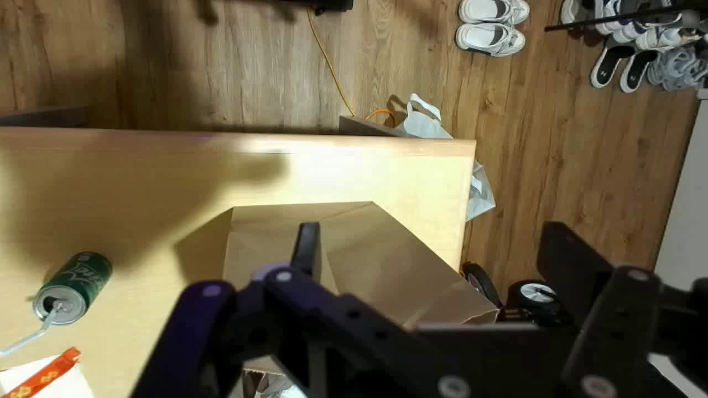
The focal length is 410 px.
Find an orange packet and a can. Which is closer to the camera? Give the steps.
Orange packet: at (62, 364), depth ≈ 59.7 cm
Can: at (74, 285), depth ≈ 48.9 cm
Comparison: 48.9 < 59.7
Closer: can
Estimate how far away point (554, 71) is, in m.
1.561
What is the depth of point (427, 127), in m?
1.249
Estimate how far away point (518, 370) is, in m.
0.084
